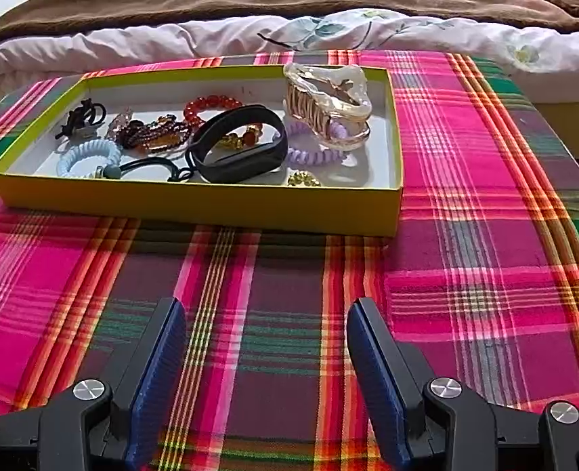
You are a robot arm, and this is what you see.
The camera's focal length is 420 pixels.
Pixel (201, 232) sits 23.7 cm from the camera.
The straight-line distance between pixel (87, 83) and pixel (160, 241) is 21.7 cm.
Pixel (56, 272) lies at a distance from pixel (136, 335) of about 7.4 cm.
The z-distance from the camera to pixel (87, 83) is 34.3 cm.
